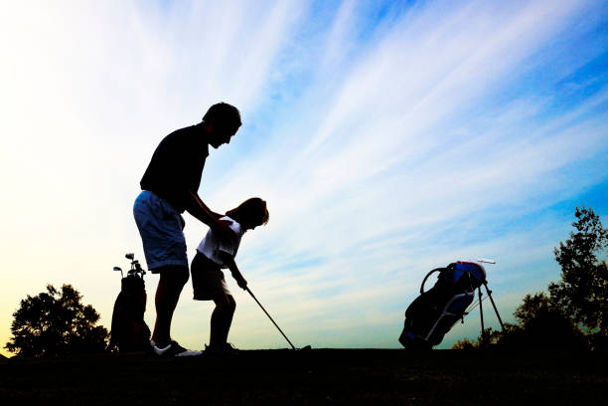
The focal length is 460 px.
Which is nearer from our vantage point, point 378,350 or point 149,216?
point 149,216

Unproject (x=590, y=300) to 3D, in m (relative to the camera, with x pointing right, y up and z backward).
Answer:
(19.45, -6.57, -30.92)

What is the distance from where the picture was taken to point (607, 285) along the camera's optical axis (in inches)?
1212

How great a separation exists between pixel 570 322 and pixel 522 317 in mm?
6297

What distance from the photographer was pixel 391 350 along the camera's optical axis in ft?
21.1

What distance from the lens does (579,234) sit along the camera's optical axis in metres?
32.0

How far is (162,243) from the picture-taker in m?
4.34

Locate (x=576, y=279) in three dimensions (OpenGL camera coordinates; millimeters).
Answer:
(18826, -5247, -31453)

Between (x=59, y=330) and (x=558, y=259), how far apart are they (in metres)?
34.4

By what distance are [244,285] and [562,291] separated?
32489 mm

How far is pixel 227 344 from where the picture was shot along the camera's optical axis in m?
5.20

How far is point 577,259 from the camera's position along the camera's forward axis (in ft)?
105

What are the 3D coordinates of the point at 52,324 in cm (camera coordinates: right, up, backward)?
(-1647, -796, -2980)

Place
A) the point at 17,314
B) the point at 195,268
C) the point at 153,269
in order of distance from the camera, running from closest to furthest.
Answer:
the point at 153,269 < the point at 195,268 < the point at 17,314

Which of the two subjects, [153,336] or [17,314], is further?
[17,314]

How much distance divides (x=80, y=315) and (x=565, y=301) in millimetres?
33073

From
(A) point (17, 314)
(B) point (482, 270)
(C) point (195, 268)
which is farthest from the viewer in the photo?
(A) point (17, 314)

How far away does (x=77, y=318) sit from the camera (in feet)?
100

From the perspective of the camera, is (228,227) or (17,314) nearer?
(228,227)

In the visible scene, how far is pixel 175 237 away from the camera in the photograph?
4.39 metres

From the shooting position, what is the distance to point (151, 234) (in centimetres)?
438

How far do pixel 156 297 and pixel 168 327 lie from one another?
341 mm

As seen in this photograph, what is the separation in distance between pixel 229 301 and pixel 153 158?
1.75 metres
